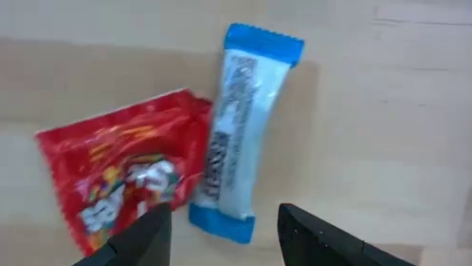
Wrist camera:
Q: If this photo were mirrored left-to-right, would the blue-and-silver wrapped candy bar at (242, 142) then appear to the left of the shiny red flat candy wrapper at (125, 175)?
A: Yes.
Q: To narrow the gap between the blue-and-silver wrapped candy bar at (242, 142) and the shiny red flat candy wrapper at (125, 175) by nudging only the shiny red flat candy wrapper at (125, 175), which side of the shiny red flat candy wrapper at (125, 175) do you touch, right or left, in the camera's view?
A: Left.
